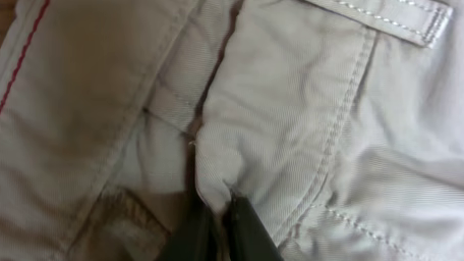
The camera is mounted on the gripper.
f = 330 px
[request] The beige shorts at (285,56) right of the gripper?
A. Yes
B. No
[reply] A
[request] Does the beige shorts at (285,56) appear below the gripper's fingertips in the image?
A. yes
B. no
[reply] B
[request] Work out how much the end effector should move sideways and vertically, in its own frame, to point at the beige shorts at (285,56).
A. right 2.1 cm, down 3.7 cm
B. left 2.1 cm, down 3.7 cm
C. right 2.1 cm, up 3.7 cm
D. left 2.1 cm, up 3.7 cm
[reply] C
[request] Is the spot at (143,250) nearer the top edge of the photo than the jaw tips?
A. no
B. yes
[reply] A
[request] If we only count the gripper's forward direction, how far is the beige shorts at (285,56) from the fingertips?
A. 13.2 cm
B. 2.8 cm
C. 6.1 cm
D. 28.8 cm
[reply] B
